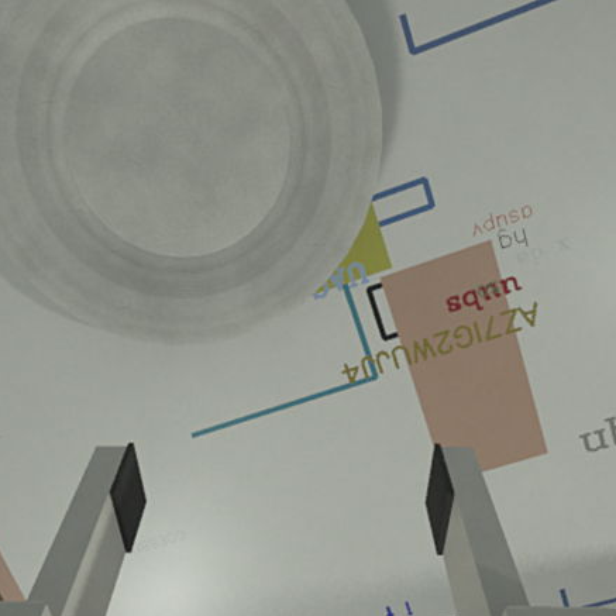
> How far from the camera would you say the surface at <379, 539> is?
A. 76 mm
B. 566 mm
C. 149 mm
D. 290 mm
D. 290 mm
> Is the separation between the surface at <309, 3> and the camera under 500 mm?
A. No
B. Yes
B. Yes
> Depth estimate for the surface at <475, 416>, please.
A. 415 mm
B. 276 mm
B. 276 mm
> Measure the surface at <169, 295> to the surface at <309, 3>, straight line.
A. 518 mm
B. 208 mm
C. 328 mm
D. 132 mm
D. 132 mm
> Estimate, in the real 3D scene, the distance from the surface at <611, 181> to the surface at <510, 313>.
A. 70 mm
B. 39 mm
A. 70 mm
